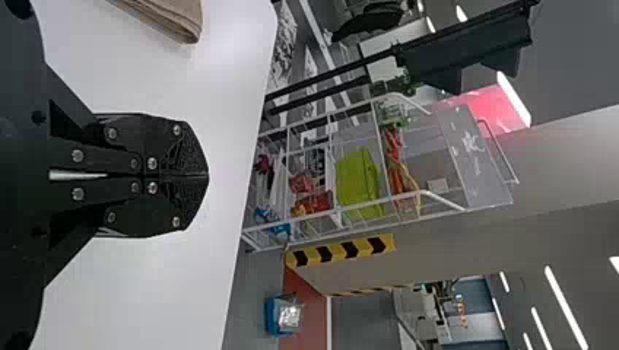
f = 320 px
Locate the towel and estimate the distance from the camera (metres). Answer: (x=171, y=19), 0.41 metres
